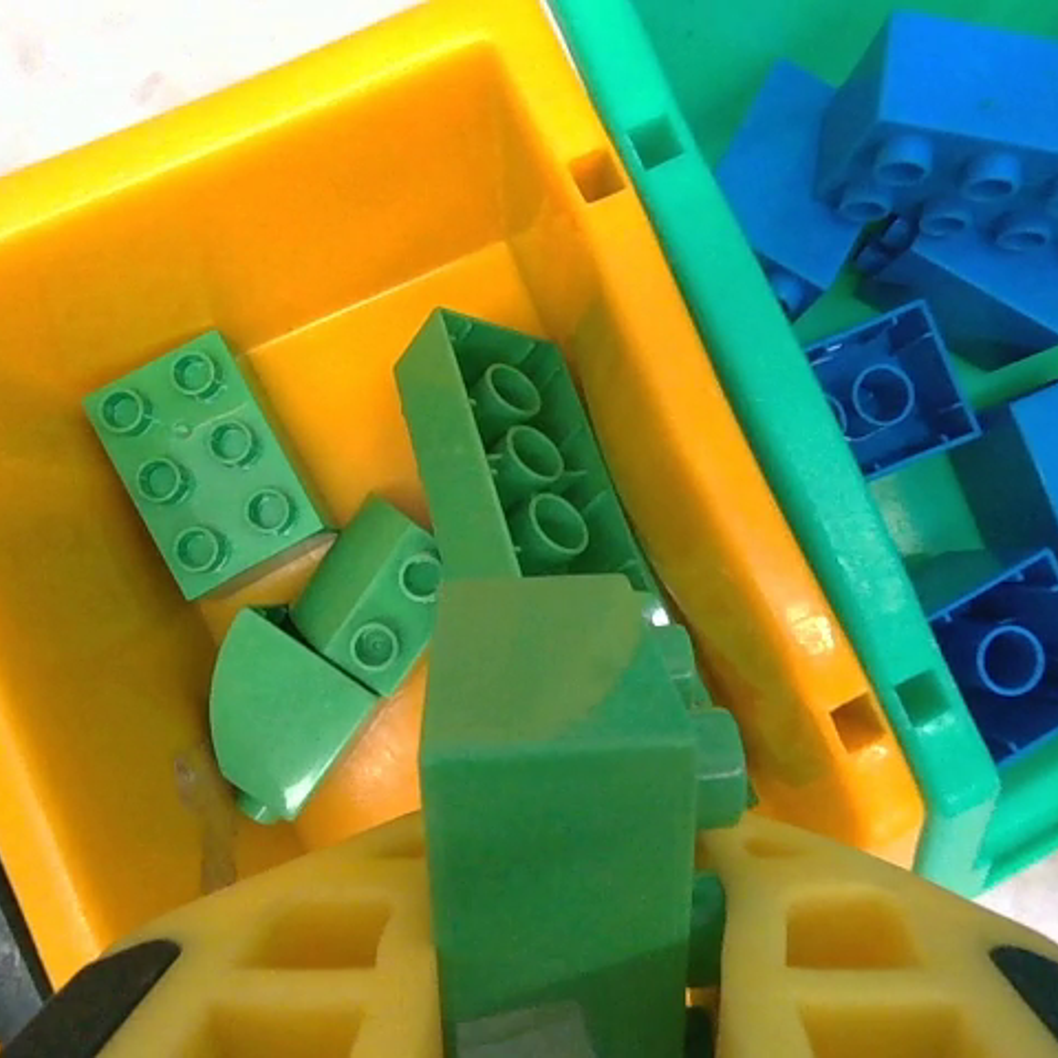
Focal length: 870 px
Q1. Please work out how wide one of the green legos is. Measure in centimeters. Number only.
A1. 3.1

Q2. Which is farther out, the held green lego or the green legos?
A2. green legos

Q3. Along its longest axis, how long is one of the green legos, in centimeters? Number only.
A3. 4.7

